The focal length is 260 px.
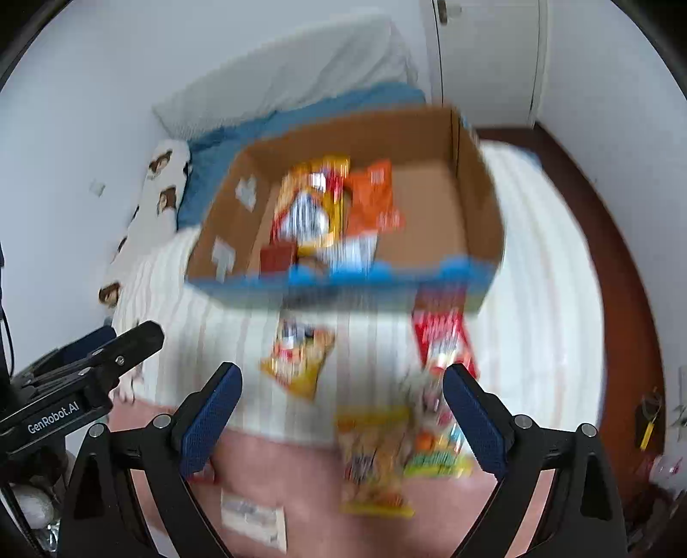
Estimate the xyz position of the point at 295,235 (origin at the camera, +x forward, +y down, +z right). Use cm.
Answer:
(35.6, -7.6, -6.4)

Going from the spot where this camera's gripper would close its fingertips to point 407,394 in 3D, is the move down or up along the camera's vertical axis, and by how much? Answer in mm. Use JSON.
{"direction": "down", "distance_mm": 77}

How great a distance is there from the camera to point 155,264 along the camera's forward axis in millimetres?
448

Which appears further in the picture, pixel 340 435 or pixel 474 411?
pixel 340 435

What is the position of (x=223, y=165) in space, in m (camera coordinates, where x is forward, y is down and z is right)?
(1.175, -0.659, -0.622)

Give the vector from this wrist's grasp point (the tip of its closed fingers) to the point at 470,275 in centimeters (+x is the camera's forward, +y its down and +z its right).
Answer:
(5.7, -4.8, 9.7)

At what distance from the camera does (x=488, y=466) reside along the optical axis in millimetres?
61

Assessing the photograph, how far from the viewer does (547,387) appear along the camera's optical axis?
0.22 metres

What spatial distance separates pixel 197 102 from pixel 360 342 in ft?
5.73

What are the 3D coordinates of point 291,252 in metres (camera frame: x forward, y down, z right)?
(0.345, -0.051, -0.067)

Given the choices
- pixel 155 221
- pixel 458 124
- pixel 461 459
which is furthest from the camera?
pixel 155 221

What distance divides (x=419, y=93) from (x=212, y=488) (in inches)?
66.28

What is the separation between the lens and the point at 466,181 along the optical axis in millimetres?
289

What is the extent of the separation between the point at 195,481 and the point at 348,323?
0.36 metres

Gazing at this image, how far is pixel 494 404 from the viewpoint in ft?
0.24

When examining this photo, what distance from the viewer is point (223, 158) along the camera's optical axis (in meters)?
1.20

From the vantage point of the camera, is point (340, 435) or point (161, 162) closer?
point (340, 435)

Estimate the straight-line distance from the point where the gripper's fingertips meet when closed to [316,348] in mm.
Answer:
171

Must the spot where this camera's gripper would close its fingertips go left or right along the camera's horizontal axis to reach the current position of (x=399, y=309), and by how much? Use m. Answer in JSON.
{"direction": "right", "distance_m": 0.060}

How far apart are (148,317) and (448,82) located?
6.361 feet

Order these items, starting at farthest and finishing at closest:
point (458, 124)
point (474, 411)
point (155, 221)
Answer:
point (155, 221) > point (458, 124) > point (474, 411)

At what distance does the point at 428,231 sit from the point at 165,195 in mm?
1295

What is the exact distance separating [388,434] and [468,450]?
0.09 meters

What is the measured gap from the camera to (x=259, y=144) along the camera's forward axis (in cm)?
36.2

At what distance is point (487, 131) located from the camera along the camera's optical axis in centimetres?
147.1

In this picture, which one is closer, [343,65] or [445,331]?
[445,331]

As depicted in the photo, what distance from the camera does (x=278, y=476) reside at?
274mm
